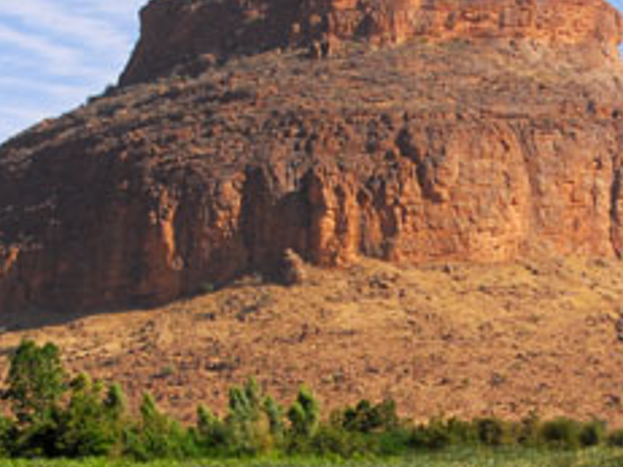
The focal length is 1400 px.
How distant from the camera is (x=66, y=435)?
67310 mm

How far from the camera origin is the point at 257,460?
61935 millimetres

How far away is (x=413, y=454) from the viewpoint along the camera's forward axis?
223 ft

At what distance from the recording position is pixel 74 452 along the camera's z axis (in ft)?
219

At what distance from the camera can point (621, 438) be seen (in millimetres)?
74717

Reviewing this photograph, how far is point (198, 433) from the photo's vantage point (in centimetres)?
7296
